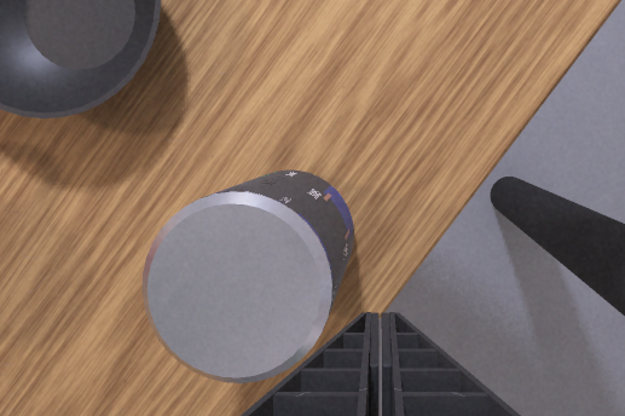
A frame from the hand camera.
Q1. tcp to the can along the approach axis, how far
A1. 3.9cm

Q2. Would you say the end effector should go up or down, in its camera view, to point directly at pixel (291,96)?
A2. up

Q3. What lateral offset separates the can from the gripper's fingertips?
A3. 5.0cm to the left

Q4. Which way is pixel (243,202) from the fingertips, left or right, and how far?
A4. 5.2cm to the left

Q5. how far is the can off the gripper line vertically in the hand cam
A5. 0.8cm up

